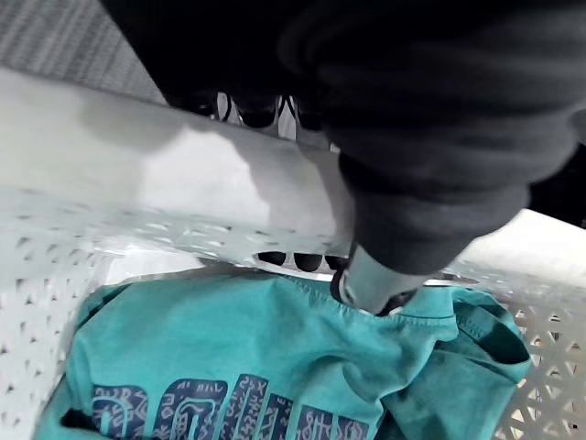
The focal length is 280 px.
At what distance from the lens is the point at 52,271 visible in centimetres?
13.5

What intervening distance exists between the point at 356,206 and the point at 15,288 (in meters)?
0.146

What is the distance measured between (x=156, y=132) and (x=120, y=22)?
0.069 feet

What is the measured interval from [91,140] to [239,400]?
0.162 m

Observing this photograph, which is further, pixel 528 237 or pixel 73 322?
pixel 73 322

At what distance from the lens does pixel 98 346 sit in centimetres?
15.5

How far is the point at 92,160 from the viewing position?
6.1 cm

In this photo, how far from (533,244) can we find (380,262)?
68 mm

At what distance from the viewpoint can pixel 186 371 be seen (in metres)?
0.161

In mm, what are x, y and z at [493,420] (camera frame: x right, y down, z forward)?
(115, 112, 162)

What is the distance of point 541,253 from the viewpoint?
102 mm

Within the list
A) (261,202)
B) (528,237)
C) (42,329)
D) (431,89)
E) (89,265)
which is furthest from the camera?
(89,265)

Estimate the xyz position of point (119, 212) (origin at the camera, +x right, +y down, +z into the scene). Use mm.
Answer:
(-47, -4, 72)

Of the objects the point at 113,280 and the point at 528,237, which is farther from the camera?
the point at 113,280

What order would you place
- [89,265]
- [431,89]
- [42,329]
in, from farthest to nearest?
1. [89,265]
2. [42,329]
3. [431,89]

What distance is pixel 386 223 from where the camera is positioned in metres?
0.062

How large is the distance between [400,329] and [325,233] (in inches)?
4.95

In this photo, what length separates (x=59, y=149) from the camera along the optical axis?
0.059 metres

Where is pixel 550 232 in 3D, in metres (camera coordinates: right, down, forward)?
(0.093, 0.001, 0.101)

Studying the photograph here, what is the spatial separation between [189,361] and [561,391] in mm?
242

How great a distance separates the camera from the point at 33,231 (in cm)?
11.2

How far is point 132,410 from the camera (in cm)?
15.3

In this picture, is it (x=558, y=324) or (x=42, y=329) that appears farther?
(x=558, y=324)
